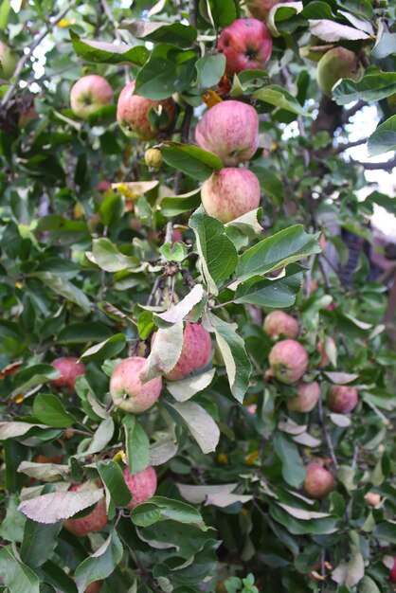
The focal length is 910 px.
Question: which of the ripe apple at pixel (229, 132) and the leaf at pixel (213, 249) does the camera see from farther away
Answer: the ripe apple

Question: What's the depth of the point at (226, 142) in this frame (meters)?
Answer: 0.981 metres

Question: Camera distance of the point at (388, 44) (meters)?
Answer: 0.951 metres

Question: Depth reading at the point at (205, 78) (meters)?
Answer: 0.960 metres

Question: How long would a straight line from the ripe apple at pixel (229, 132) to the leaf at pixel (213, 249) be (meters)?
Answer: 0.190 metres

Question: Tell me the distance from the viewpoint to the point at (161, 80). (Unit: meters)
Answer: 0.984 metres

Question: Distance, the point at (226, 142) to the point at (388, 44) (meters)?
Answer: 0.198 metres

